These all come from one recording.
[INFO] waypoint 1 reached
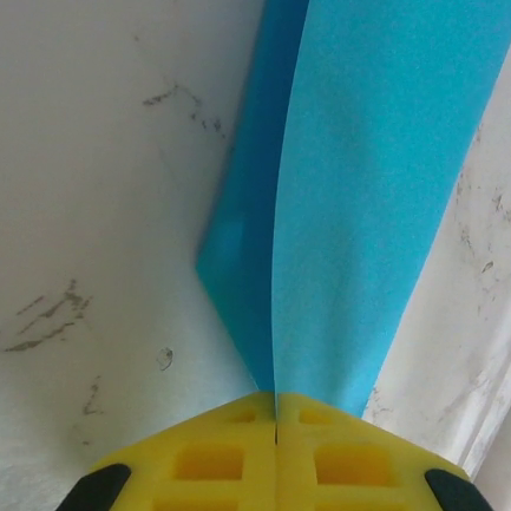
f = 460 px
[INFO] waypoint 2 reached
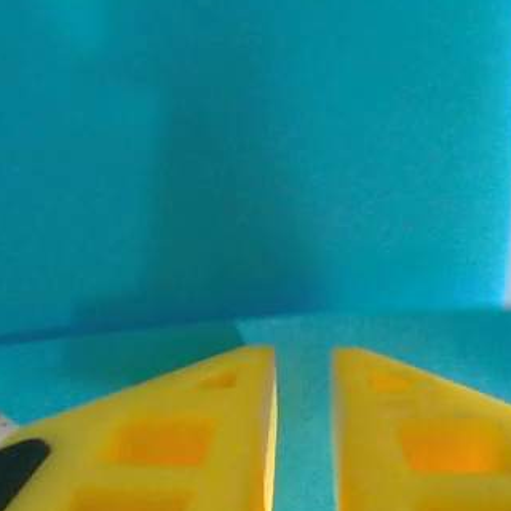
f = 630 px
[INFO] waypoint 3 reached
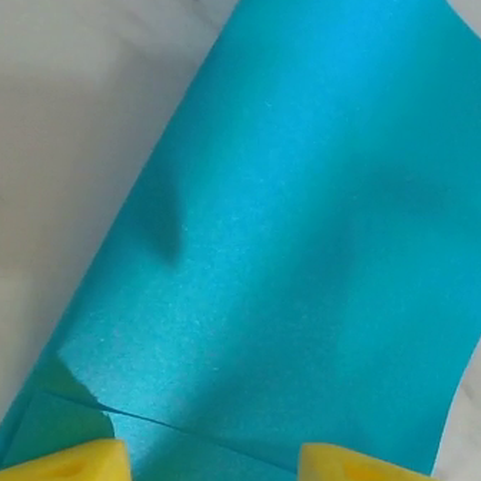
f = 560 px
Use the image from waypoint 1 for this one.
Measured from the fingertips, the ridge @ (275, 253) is 3 cm away.
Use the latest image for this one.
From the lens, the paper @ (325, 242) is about 11 cm away.
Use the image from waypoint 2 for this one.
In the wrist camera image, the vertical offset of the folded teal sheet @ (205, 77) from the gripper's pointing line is 4 cm up.
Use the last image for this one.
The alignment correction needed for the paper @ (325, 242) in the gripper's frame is 2 cm right and 3 cm up.
